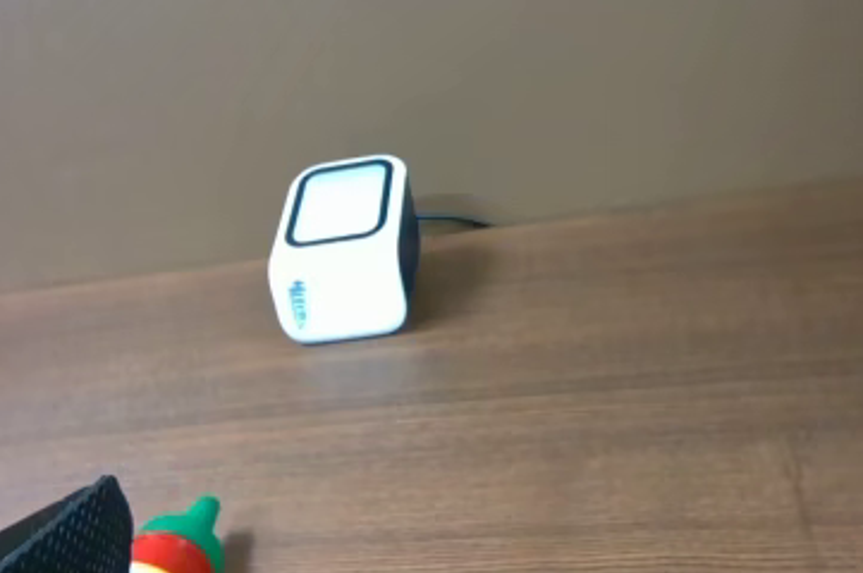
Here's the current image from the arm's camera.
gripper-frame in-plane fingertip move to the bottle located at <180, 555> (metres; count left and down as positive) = (+0.13, +0.17)
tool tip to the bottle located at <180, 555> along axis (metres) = 0.16
